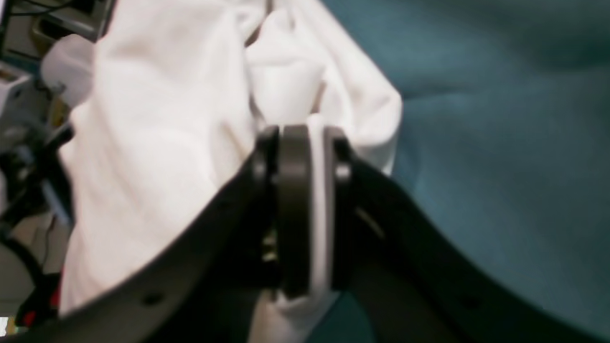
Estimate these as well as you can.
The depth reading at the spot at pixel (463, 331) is 53 mm.
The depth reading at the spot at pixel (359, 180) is 90 mm.
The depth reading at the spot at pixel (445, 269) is 64 mm.
